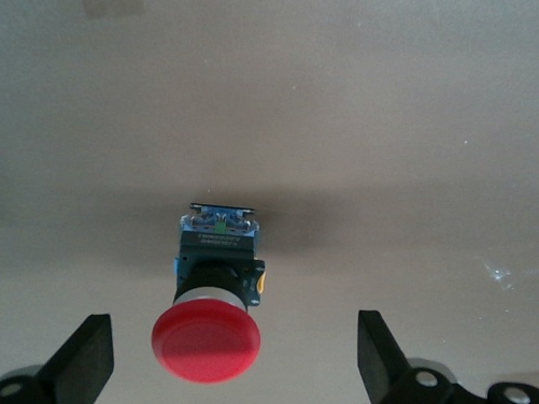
Jaw opening for the red button?
Roughly 0.038 m.
depth from camera for the red button
Roughly 0.145 m.
